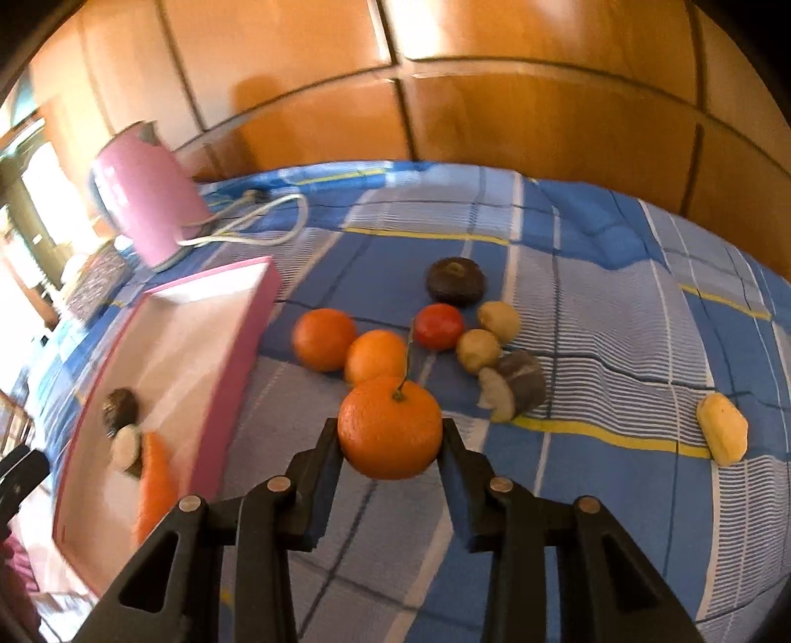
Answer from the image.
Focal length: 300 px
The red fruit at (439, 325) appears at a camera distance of 18 cm.
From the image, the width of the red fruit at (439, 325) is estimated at 3 cm.
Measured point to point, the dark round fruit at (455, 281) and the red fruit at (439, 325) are 4 cm apart.
